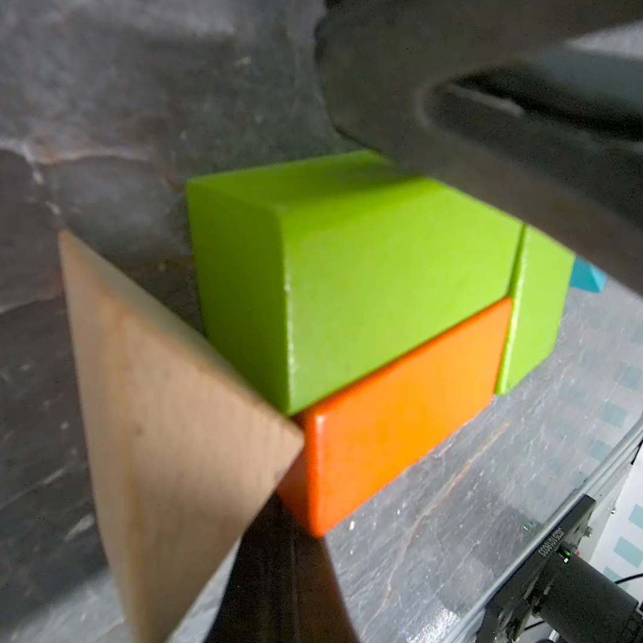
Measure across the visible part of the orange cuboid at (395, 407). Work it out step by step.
Physical span ≈ 6.2 cm
Endpoints: (281, 497), (508, 320)
Span in the image = √((508 - 281)² + (497 - 320)²) = 288 px
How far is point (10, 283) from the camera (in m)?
0.059
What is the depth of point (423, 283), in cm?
7.1
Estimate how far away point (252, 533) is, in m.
0.077
